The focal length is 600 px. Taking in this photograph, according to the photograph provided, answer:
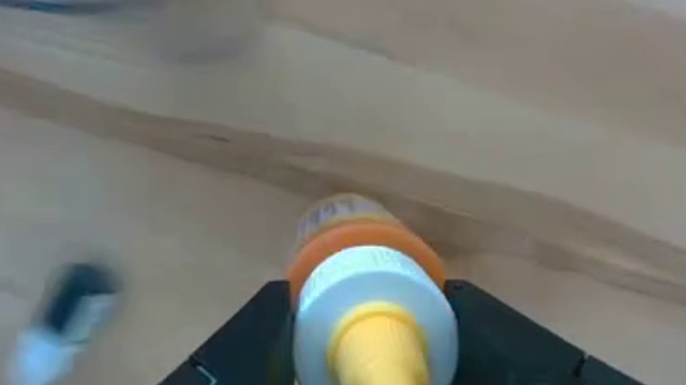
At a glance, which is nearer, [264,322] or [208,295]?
[264,322]

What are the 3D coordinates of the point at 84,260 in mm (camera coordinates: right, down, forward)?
(-94, 25, 215)

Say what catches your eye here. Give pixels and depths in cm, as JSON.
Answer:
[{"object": "orange bottle", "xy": [364, 326], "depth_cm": 9.0}]

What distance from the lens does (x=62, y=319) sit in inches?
7.83

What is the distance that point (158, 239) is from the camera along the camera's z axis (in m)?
0.21

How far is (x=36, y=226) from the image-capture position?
8.46 inches

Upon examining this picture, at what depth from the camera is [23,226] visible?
0.21 meters

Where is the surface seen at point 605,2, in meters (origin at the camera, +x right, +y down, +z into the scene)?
(0.091, -0.066, 0.213)

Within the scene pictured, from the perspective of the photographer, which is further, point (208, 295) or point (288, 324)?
point (208, 295)

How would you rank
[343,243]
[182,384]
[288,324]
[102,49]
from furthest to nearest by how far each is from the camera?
[102,49], [343,243], [288,324], [182,384]

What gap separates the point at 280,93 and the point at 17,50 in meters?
0.10

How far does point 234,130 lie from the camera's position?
214mm

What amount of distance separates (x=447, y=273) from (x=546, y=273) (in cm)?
3.5

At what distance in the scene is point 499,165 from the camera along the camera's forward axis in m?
0.21

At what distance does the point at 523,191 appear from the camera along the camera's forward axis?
21.5 cm

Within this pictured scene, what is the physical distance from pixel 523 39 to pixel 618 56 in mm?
33

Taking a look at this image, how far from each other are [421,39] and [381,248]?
0.13 meters

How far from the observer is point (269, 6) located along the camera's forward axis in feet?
0.70
